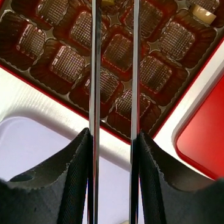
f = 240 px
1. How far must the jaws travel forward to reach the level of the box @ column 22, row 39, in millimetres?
Around 138 millimetres forward.
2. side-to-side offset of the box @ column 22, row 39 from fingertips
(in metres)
About 0.101 metres left, I think.
